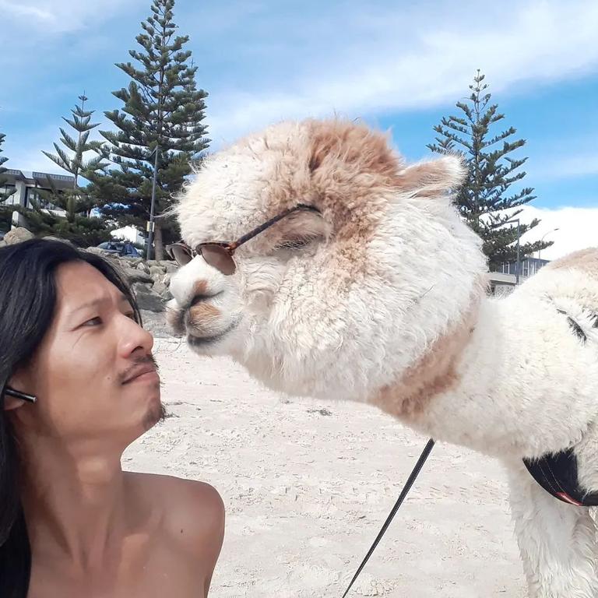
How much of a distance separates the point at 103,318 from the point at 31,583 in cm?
56

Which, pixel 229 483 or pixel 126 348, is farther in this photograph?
pixel 229 483

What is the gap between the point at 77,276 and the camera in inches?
46.5

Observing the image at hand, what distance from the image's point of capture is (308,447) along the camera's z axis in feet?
14.6

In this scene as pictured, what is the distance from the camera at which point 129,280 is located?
157 cm

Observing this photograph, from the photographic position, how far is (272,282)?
3.80 ft

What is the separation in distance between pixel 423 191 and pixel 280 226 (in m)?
0.33

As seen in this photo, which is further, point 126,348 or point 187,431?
point 187,431

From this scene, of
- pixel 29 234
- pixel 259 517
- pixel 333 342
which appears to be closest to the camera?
pixel 333 342

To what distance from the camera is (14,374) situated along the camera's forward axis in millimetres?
1090

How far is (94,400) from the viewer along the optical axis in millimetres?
1086

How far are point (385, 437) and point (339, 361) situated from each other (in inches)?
157

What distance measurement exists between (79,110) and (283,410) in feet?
65.8

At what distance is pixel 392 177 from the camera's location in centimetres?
122

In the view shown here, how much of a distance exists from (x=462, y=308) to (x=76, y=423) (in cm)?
82

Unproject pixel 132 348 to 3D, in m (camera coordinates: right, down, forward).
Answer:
(-0.33, 0.10, 1.12)

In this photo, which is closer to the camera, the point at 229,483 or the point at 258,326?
the point at 258,326

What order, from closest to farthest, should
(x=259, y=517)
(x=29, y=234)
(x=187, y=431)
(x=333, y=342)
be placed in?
1. (x=333, y=342)
2. (x=259, y=517)
3. (x=187, y=431)
4. (x=29, y=234)

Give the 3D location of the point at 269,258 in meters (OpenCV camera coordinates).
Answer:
(-0.06, -0.09, 1.17)

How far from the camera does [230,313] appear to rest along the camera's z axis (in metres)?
1.15

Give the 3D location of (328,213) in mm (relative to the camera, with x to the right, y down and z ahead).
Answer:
(60, -176, 1163)

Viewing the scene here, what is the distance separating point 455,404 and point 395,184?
1.70 feet

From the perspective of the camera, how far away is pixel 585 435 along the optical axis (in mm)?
1455
